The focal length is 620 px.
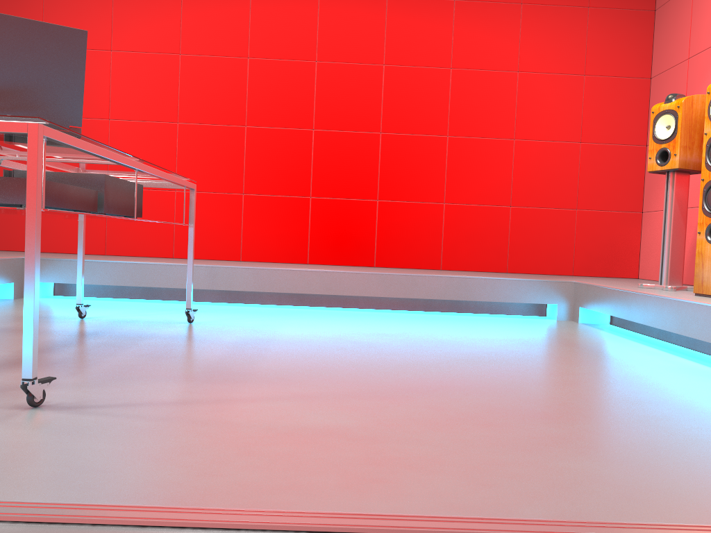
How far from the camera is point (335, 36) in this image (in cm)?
454

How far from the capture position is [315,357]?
7.45ft

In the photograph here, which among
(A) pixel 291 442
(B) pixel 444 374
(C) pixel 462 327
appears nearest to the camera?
(A) pixel 291 442

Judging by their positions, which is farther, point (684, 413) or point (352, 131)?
point (352, 131)

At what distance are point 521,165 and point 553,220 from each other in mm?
477

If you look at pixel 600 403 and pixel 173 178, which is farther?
pixel 173 178

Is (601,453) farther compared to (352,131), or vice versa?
(352,131)

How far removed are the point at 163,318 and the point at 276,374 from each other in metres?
1.37

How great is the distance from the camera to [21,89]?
164cm

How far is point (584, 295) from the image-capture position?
3.67 meters

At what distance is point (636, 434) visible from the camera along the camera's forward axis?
1.49 meters

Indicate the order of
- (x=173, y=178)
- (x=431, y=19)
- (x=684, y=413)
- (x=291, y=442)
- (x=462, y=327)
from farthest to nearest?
(x=431, y=19) > (x=462, y=327) > (x=173, y=178) > (x=684, y=413) > (x=291, y=442)

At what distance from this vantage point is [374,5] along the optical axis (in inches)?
178

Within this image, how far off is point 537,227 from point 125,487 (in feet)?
13.3

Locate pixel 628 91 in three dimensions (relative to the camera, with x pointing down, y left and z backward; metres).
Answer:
(-1.30, -2.04, -4.60)

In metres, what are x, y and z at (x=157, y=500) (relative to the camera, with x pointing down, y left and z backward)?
(0.38, 0.32, -1.00)

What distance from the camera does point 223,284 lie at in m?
3.79

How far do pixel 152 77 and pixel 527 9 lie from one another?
2.81 m

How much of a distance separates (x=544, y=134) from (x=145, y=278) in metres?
3.02

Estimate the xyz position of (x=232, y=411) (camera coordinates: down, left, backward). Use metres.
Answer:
(0.36, 0.30, -1.52)

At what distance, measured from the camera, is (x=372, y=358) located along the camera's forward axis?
231cm

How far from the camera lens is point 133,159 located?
214cm

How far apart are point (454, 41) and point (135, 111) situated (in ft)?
7.89
